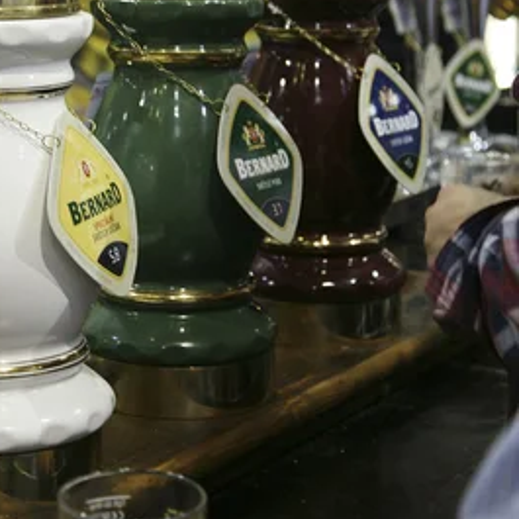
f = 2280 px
The straight-line distance between the blue pump clip badge at column 394, row 122 and the green beer tap tower at column 181, row 108 is 25 cm.
From one end to the other, the hanging paper tag at column 93, row 208 is roughly 13 cm.
The camera is separated from the hanging paper tag at column 93, row 208 by 154 cm.
